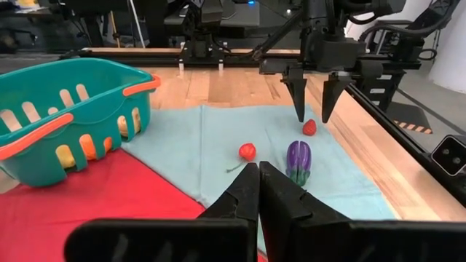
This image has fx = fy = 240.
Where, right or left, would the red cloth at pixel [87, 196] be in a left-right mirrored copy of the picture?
Right.
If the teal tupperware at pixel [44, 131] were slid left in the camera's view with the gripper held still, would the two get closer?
No.
